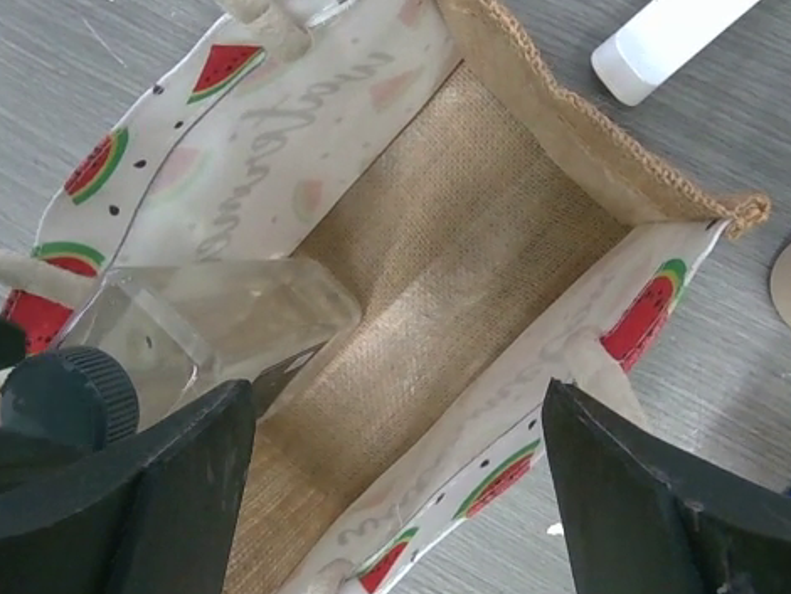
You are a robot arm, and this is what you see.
[INFO] jaw tips to the canvas bag at pixel 369,123 forward along the tool axis: 0.172 meters
[INFO] the canvas bag at pixel 369,123 lateral offset from the gripper axis: left 0.014 meters
